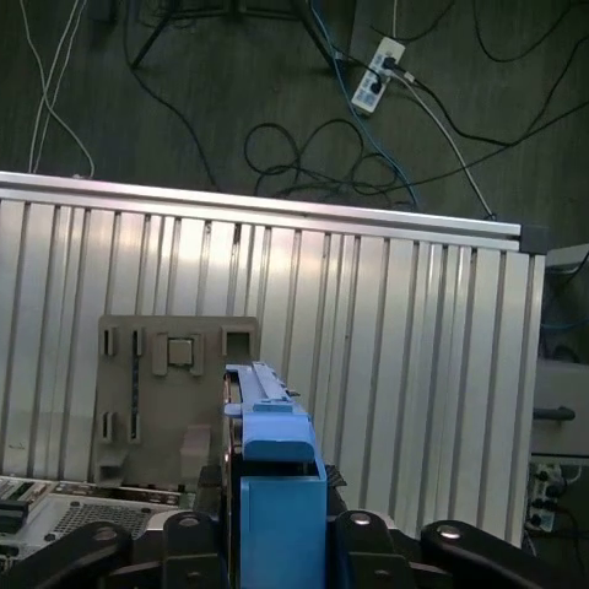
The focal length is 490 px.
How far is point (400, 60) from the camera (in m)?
1.51
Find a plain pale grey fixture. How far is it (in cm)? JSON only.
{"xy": [166, 393], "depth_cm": 62.9}
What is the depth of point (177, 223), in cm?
64.5
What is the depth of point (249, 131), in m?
1.50
